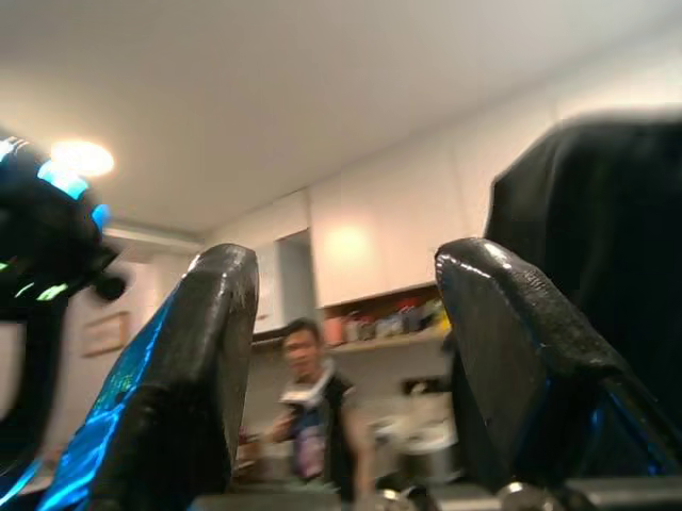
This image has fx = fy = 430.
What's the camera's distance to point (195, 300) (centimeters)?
About 6.8 centimeters from the camera.
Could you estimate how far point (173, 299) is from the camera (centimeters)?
Close to 7.1 centimeters.
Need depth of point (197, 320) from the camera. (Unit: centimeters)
Looks like 6.4 centimeters.
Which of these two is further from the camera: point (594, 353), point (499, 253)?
That would be point (499, 253).
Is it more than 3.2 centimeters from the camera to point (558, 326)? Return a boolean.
true
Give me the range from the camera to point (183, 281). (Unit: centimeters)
Maybe 7.6 centimeters.
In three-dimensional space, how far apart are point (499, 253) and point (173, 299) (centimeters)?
About 6.4 centimeters.
